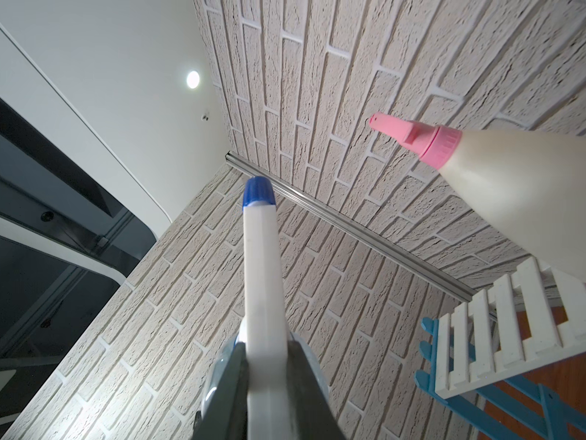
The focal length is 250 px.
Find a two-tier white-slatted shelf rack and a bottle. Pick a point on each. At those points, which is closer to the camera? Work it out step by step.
Two-tier white-slatted shelf rack: pixel (520, 353), depth: about 21.9 cm
Bottle: pixel (549, 187), depth: about 16.3 cm
Comparison: 16.3 < 21.9
Closer: bottle
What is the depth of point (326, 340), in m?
0.69
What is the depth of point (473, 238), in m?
0.57
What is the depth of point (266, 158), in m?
0.84
